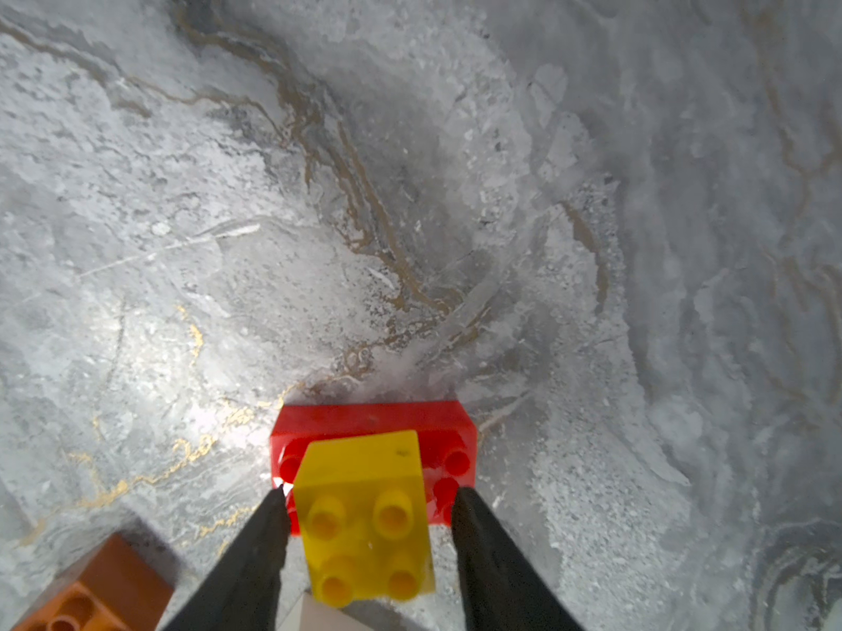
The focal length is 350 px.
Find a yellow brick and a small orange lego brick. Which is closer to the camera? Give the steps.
Yellow brick: pixel (360, 489), depth ≈ 8.4 cm
Small orange lego brick: pixel (111, 594), depth ≈ 11.5 cm
Depths: 8.4 < 11.5
Closer: yellow brick
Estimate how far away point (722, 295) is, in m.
0.129
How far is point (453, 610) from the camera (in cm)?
14.3
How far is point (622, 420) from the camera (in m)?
0.134
